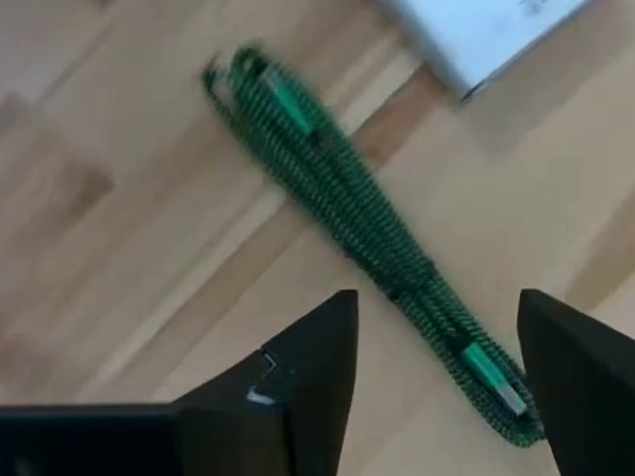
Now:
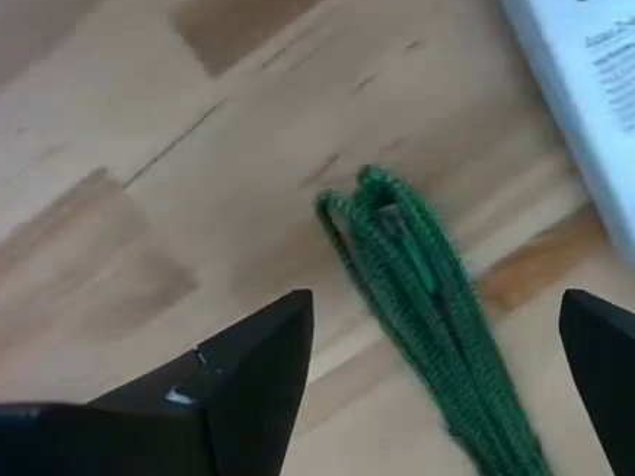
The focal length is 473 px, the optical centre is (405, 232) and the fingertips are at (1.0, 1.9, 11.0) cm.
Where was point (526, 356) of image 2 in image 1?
[406, 194]
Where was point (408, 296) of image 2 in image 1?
[292, 142]
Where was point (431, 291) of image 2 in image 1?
[309, 133]
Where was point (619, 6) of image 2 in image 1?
out of view
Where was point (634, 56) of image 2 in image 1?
out of view
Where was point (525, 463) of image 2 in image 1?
[421, 276]
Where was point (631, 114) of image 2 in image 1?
out of view
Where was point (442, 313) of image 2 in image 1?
[321, 151]
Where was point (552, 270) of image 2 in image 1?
[410, 122]
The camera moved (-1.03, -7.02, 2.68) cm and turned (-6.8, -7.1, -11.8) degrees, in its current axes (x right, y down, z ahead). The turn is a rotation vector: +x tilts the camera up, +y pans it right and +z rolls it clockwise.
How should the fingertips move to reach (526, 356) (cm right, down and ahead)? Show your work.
In image 1: (406, 194)
Lens distortion: small
With the camera's turn undone = (406, 194) rotated by (6.8, 7.1, 11.8) degrees = (479, 144)
Disparity in y = 144 − 356 = -212 px
Pixels from centre = 144 − 232 = -88 px
Depth = (focal length × move down − pixels from centre × move ahead) ÷ disparity = (473 × (-7.02) − (-88) × 2.68) ÷ (-212) = (-3320.46 − (-235.84)) ÷ (-212) = -3084.62 ÷ (-212) = 14.6 cm
Right of the camera = (x − centre x) × depth ÷ focal length = (526 − 405) × 14.6 ÷ 473 = 3.7 cm
Down from the camera = (y − centre y) × depth ÷ focal length = (356 − 232) × 14.6 ÷ 473 = 3.8 cm
Offset = (right, down, depth) − fingertips = (3.7, 3.8, 14.6) − (1.0, 1.9, 11.0) = (2.7, 1.9, 3.6) cm
Is that point where the fingertips would close? no
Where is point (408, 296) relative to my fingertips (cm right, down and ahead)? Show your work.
In image 1: (292, 142)
Lens distortion: small
With the camera's turn undone = (292, 142) rotated by (6.8, 7.1, 11.8) degrees = (376, 69)
Disparity in y = 69 − 296 = -227 px
Pixels from centre = 69 − 232 = -163 px
Depth = (focal length × move down − pixels from centre × move ahead) ÷ disparity = (473 × (-7.02) − (-163) × 2.68) ÷ (-227) = (-3320.46 − (-436.84)) ÷ (-227) = -2883.62 ÷ (-227) = 12.7 cm
Right of the camera = (x − centre x) × depth ÷ focal length = (408 − 405) × 12.7 ÷ 473 = 0.1 cm
Down from the camera = (y − centre y) × depth ÷ focal length = (296 − 232) × 12.7 ÷ 473 = 1.7 cm
Offset = (right, down, depth) − fingertips = (0.1, 1.7, 12.7) − (1.0, 1.9, 11.0) = (-0.9, -0.2, 1.7) cm
Is that point where the fingertips would close? no
